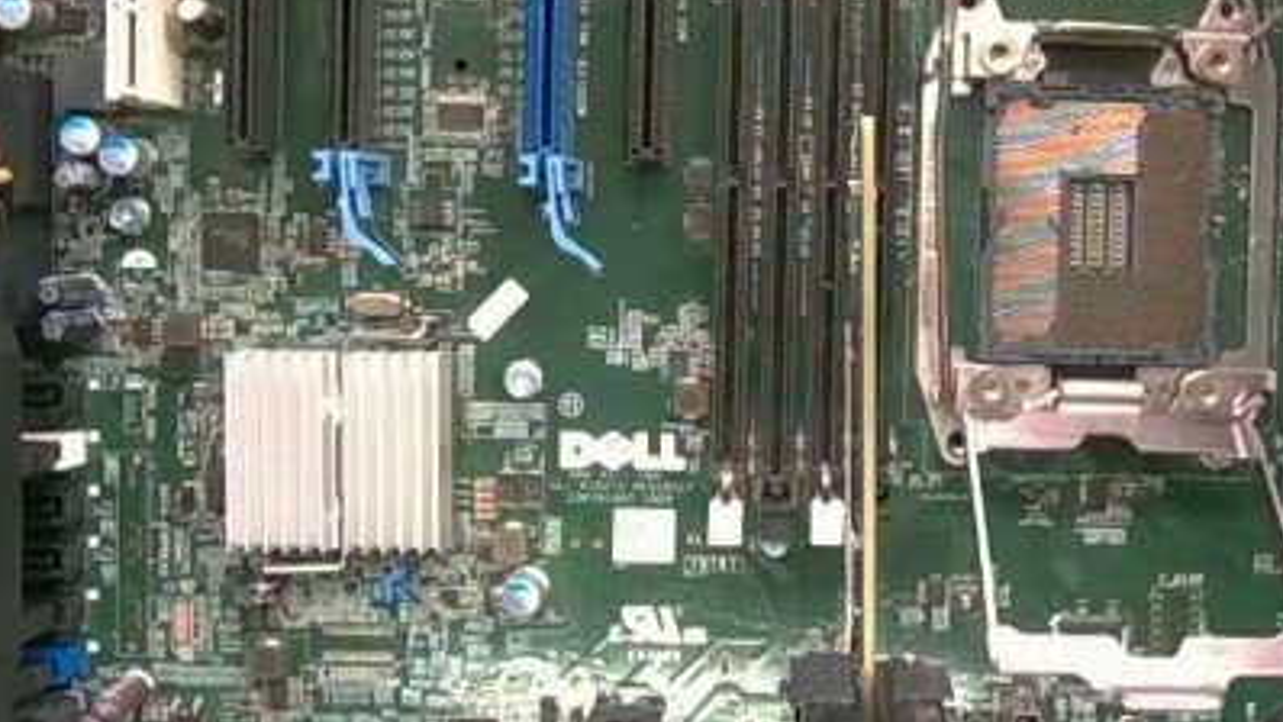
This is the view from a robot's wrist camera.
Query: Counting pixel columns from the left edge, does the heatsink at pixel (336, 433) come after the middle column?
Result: no
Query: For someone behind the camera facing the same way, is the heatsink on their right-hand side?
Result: no
